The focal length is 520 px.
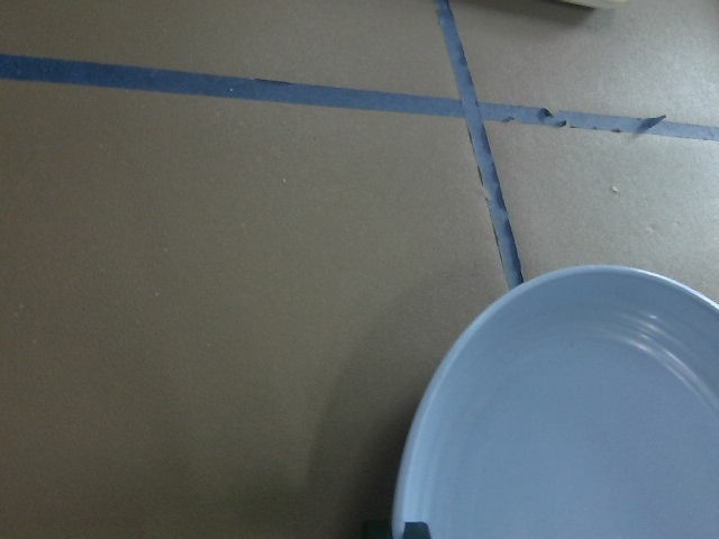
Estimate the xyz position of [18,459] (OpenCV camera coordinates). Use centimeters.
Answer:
(-9.6, 5.3, 14.7)

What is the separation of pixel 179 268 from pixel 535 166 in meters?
0.178

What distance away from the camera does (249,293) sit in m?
0.187

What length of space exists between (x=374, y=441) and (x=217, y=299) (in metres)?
0.075

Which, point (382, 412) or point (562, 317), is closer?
point (382, 412)

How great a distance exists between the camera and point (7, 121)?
17.3 centimetres

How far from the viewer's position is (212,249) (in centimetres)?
18.6

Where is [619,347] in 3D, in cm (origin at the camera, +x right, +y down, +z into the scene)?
(11.4, 3.3, 22.9)

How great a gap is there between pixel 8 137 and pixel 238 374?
109mm

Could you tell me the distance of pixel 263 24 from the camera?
0.742 feet

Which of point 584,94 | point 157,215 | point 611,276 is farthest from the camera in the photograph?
point 584,94

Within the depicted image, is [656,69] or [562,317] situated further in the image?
[656,69]

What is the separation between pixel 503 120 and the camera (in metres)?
0.264

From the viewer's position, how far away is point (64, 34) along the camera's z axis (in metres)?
0.191

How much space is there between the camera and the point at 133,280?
0.568 ft

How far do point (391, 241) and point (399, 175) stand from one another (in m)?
0.032

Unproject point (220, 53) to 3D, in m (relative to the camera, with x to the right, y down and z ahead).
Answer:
(-0.057, -0.090, 0.213)

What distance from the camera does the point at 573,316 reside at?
216 millimetres

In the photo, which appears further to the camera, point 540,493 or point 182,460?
point 540,493

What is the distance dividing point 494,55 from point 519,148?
55 millimetres

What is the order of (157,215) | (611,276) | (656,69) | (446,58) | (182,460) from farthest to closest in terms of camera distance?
(656,69)
(446,58)
(611,276)
(157,215)
(182,460)

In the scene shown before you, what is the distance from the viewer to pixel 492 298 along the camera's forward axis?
22.9cm

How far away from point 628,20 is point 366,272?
0.268 metres
